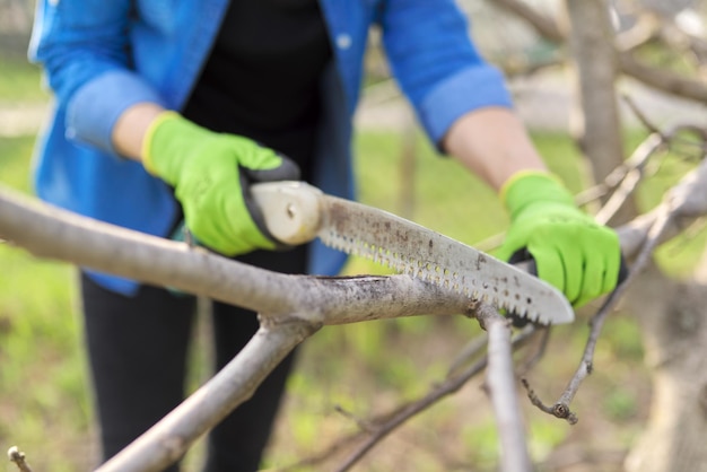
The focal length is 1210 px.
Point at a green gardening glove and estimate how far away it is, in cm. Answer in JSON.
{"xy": [215, 181], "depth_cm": 104.9}
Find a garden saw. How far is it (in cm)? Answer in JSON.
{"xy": [404, 250], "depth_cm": 85.6}
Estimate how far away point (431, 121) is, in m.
1.238
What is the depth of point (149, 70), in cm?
122.9
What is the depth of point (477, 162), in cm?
119.6
